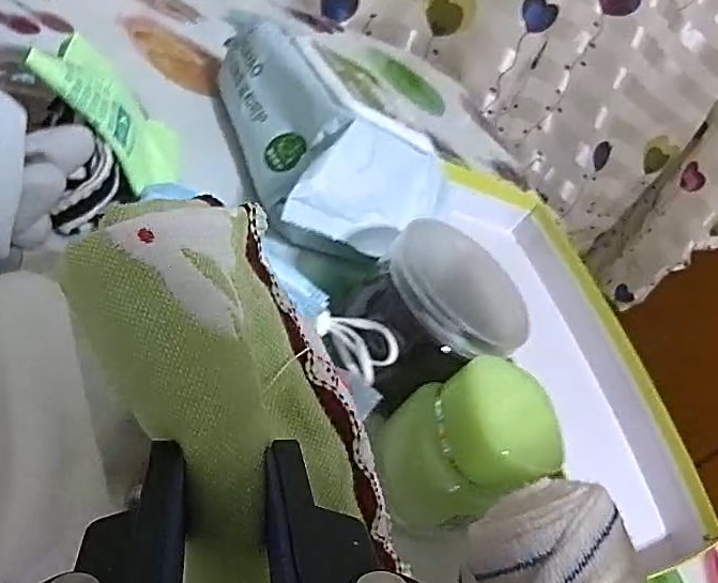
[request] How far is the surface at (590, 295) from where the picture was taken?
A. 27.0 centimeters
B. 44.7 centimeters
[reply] B
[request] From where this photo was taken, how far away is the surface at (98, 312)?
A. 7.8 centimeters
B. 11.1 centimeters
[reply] B
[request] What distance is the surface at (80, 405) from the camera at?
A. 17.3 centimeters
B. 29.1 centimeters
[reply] A
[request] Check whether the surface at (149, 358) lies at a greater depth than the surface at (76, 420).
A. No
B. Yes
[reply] A
